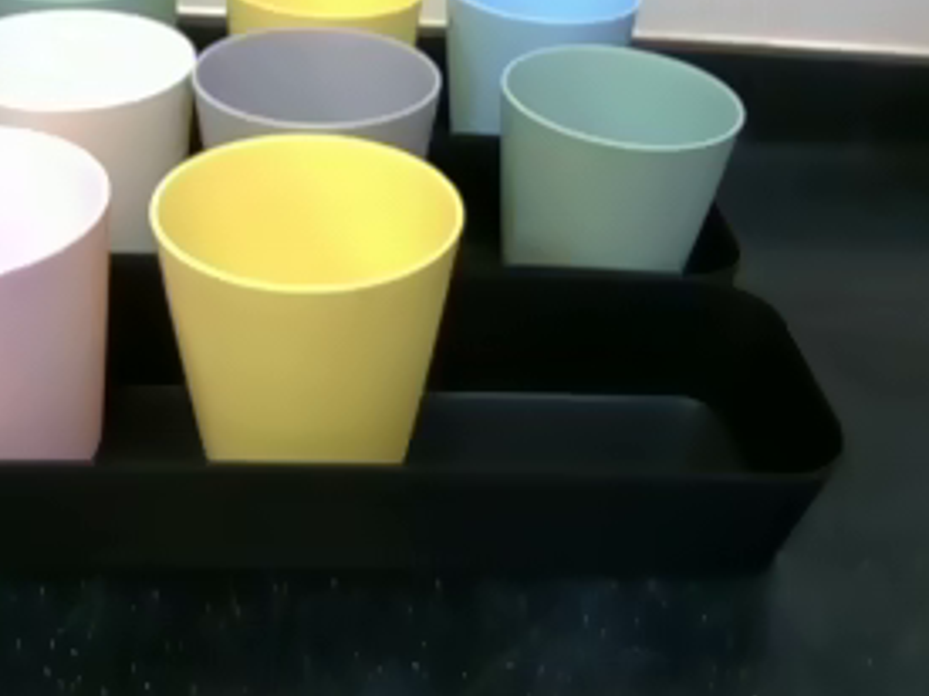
Query: In the wrist camera's frame, what's the left/right, up/down and forward/back translation from the black tray near (609,427) to the yellow cup near (309,221)?
Result: left: 8.8 centimeters, then up: 6.1 centimeters, then back: 4.5 centimeters
Query: Is the gripper opening of 3 centimeters wide enough to fit around the yellow cup? Answer yes or no.
Result: no
